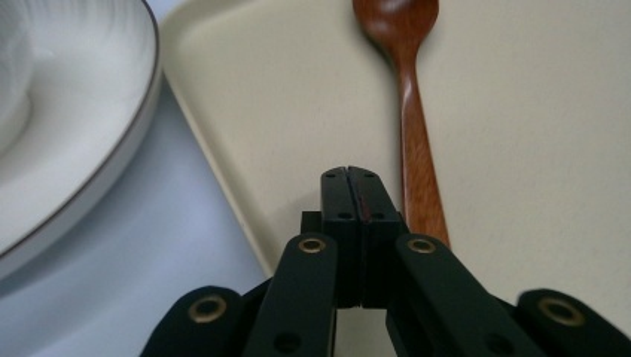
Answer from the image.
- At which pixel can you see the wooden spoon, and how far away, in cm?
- [412, 125], 18.5 cm
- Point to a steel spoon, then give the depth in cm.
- steel spoon not found
